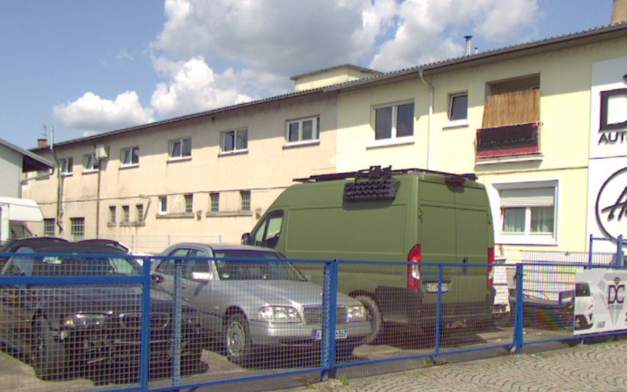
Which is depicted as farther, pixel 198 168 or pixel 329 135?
pixel 198 168

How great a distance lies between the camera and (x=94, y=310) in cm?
563

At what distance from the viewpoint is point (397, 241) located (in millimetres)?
10460

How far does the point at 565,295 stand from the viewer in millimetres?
13810

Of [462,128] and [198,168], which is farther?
[198,168]

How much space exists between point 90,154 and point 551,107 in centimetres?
2786

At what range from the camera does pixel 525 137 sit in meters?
21.5

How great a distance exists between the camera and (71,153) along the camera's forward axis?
42.4m

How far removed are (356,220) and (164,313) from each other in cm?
515

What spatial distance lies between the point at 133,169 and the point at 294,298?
30435mm

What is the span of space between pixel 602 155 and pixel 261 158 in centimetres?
1405

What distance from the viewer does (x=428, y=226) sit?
412 inches

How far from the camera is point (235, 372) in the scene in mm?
7675

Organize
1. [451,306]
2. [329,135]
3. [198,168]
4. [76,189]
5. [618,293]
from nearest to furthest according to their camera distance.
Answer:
[451,306] < [618,293] < [329,135] < [198,168] < [76,189]

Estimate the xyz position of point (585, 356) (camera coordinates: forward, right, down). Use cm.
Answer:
(1024, 377, 217)

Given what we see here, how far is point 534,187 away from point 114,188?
948 inches

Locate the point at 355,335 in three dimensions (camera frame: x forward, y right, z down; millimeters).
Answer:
(8644, 495, 1621)

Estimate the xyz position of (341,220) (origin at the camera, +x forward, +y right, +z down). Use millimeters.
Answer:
(11328, 428, 378)

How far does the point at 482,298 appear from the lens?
11288 mm

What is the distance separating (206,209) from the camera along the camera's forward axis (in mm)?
32499

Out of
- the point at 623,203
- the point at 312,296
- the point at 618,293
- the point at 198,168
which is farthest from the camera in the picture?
the point at 198,168

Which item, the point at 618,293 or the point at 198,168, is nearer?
the point at 618,293

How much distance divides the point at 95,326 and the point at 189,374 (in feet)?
4.72
